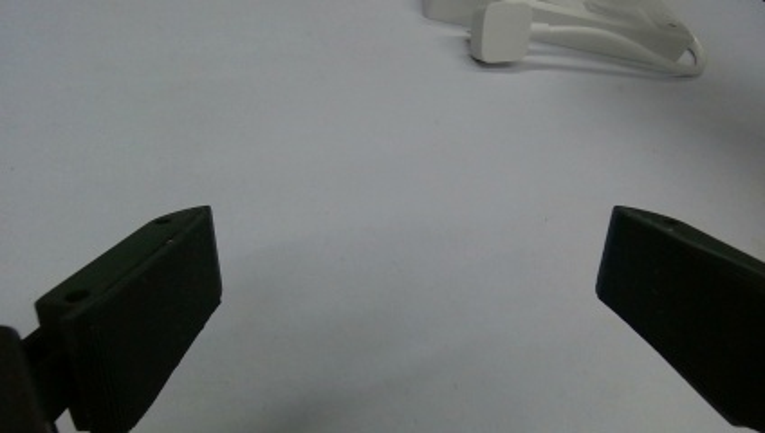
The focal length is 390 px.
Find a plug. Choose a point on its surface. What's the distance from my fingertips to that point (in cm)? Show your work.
Where the fingertips would meet: at (417, 223), depth ≈ 11.2 cm
Plug: at (500, 31), depth ≈ 25.5 cm
Ahead = object depth - fingertip depth = 25.5 - 11.2 = 14.3 cm
Right of the fingertips ≈ 6.7 cm
Down from the fingertips ≈ -12.3 cm
Distance = √(ahead² + right² + down²) = √(14.3² + 6.7² + (-12.3)²) = 20.0 cm
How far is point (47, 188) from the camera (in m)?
0.16
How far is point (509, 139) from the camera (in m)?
0.23
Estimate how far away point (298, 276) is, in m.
0.16
